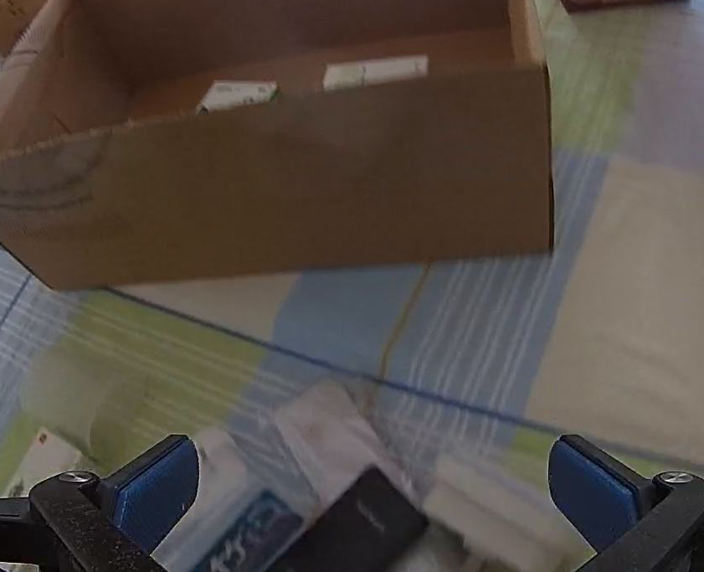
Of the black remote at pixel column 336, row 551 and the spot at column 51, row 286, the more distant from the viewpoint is the spot at column 51, row 286.
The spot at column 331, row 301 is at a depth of 34.6 centimetres.
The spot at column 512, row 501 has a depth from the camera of 20.6 centimetres.
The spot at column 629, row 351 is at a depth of 28.3 centimetres.
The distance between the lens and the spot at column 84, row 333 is 38.7 centimetres.
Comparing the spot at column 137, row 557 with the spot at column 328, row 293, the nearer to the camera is the spot at column 137, row 557.
